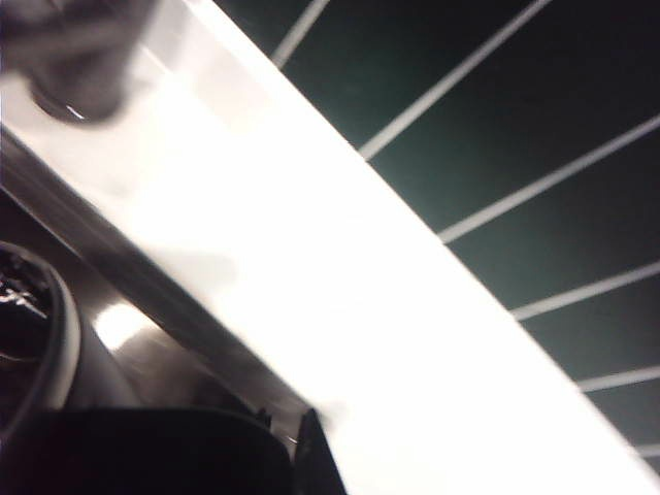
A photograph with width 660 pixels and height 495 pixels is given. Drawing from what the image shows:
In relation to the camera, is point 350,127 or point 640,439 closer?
point 350,127

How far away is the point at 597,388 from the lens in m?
0.33

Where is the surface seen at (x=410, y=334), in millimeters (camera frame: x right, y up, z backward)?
(55, -65, -343)

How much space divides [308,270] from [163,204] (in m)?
0.10

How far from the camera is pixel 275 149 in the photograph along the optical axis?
307mm

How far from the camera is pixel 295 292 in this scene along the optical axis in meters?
0.30

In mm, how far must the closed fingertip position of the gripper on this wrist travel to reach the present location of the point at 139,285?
168

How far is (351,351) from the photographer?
30.4 cm

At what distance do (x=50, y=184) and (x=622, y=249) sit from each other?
300 mm

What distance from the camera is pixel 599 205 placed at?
0.821 ft

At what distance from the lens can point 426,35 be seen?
9.29 inches

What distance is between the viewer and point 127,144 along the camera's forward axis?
0.27m

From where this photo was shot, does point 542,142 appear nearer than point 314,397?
Yes

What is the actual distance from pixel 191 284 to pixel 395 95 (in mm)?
154

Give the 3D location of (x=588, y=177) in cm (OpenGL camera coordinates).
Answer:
(13.0, 3.5, -24.4)

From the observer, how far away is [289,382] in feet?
0.88

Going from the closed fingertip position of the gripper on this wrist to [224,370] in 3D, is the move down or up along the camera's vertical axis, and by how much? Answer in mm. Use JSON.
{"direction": "down", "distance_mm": 28}

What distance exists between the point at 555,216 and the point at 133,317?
0.760 feet

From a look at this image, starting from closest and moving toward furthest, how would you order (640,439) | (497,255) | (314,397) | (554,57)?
(554,57) → (314,397) → (497,255) → (640,439)

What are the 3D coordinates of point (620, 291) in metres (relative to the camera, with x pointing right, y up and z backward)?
(0.166, -0.027, -0.276)

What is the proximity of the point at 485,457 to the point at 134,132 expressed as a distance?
1.053ft

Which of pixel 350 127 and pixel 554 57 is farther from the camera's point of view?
pixel 350 127

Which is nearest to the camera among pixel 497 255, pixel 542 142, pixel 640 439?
pixel 542 142

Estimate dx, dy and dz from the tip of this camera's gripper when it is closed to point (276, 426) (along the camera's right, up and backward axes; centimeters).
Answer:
(-2.2, -5.9, -15.4)

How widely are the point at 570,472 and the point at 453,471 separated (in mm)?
129

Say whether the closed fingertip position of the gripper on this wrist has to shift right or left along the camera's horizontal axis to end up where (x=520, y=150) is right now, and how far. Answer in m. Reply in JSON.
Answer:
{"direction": "right", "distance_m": 0.107}

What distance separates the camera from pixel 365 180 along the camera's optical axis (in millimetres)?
297
